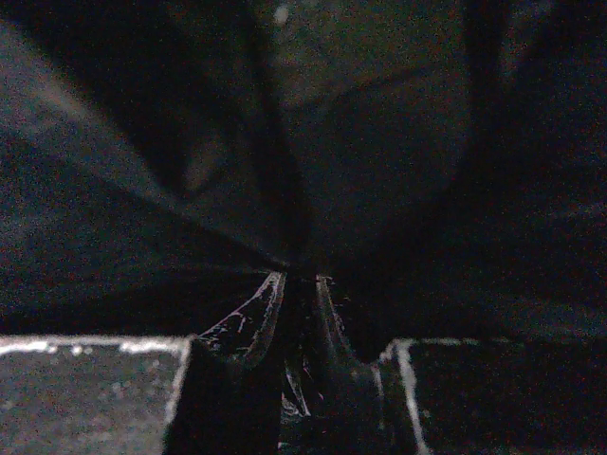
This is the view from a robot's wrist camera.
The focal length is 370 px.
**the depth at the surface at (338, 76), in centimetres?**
12.6 centimetres

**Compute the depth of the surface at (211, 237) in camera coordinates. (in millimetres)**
150 millimetres

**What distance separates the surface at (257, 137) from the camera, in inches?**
5.3 inches

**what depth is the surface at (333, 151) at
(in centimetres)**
13.4 centimetres

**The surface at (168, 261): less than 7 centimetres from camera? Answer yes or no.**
No

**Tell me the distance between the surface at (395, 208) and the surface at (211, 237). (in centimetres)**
7.4 centimetres

